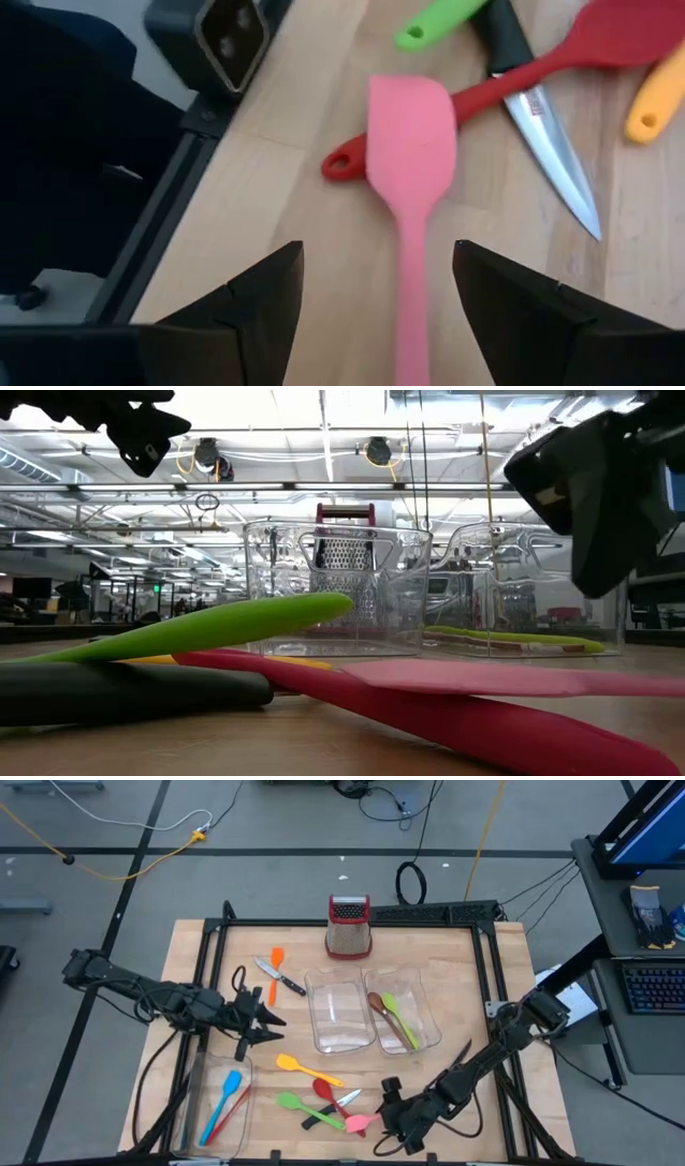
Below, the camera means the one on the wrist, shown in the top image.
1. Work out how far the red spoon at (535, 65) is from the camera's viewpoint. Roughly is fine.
6 inches
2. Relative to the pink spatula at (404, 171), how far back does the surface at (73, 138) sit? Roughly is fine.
13 inches
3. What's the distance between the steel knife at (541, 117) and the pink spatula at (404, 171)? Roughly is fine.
3 inches
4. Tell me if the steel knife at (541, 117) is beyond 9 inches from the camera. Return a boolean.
false
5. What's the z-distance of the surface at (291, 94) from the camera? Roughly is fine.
7 inches
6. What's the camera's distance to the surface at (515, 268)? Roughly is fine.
3 inches
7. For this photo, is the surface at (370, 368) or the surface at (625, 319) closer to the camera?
the surface at (625, 319)
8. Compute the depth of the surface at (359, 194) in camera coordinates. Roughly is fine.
6 inches
